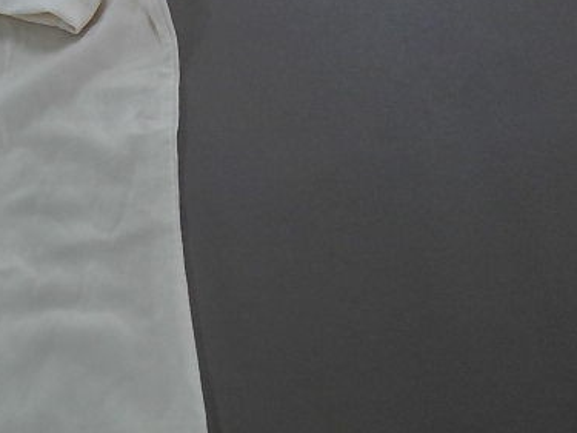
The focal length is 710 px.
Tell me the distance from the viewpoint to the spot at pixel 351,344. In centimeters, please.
28.2 cm
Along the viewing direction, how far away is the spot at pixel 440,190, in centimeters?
29.5 cm
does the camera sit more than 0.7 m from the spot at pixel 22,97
no
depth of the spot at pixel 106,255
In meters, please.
0.301 m
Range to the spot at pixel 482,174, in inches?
11.6 in
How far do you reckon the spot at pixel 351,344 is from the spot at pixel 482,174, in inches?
3.4 in
